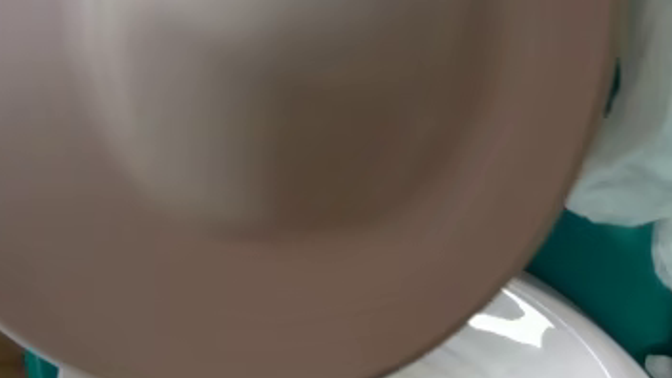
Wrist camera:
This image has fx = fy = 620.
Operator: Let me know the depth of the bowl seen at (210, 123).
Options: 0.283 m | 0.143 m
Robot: 0.143 m
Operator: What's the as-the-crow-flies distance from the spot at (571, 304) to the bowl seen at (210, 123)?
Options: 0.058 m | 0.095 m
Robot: 0.095 m
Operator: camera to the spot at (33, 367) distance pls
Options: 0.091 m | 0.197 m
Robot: 0.197 m
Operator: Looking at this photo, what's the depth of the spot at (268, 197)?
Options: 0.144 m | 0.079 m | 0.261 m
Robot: 0.144 m
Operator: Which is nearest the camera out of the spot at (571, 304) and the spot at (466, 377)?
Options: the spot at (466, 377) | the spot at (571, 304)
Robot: the spot at (571, 304)
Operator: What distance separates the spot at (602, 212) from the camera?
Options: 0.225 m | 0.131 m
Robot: 0.131 m
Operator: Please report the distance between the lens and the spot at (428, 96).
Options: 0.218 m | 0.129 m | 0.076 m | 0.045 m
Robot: 0.129 m
